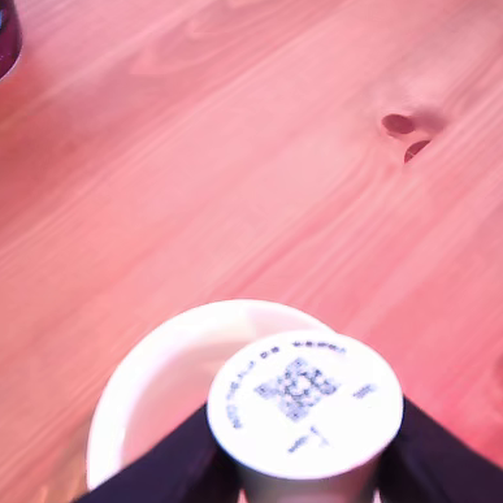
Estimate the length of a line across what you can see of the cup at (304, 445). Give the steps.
Physical size ≈ 2.8 cm
Edge pixels: (208, 413), (376, 470)
Size in pixels = √((376 − 208)² + (470 − 413)²) = 177 px
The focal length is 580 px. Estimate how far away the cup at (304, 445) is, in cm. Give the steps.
Depth = focal length × physical size ÷ size in pixels = 580 × 2.8 ÷ 177 = 9.2 cm
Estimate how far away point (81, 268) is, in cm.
25.4
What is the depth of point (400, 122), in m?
0.301
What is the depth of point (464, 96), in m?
0.311
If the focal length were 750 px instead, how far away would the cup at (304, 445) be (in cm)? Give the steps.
Depth = focal length × physical size ÷ size in pixels = 750 × 2.8 ÷ 177 = 11.9 cm
